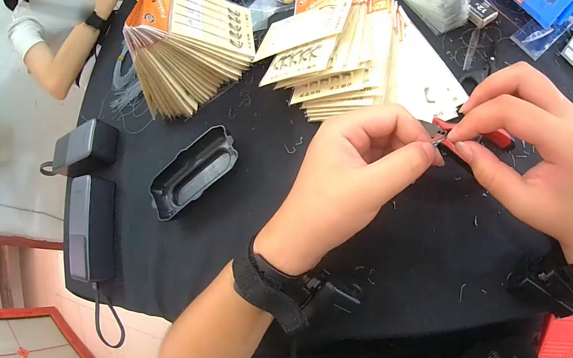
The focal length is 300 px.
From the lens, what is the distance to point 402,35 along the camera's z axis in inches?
10.02

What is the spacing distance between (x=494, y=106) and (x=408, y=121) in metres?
0.058

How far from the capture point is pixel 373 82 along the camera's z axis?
0.231 meters

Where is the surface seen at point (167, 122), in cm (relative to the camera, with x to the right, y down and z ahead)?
(-14.9, -6.7, 34.2)

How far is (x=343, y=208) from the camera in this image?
0.171m

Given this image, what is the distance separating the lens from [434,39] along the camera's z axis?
0.263 meters

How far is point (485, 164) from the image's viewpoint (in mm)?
148

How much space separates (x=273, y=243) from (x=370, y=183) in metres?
0.074

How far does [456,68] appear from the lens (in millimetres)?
248

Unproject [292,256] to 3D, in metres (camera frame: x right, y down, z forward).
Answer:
(0.003, 0.049, 0.186)

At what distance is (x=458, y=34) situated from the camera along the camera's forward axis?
25.6 cm

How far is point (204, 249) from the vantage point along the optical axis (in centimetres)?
28.9

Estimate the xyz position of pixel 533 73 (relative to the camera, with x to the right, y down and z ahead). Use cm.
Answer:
(14.2, -6.7, 12.3)

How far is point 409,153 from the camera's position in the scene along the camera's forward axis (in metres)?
0.160
